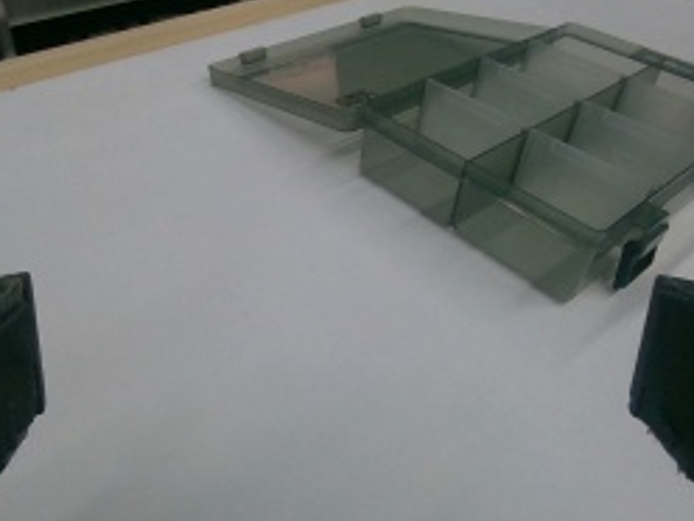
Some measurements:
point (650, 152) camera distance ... 12.3 inches.
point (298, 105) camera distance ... 13.6 inches.
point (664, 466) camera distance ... 8.7 inches.
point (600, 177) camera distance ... 11.2 inches.
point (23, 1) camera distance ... 60.1 inches.
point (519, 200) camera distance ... 10.1 inches.
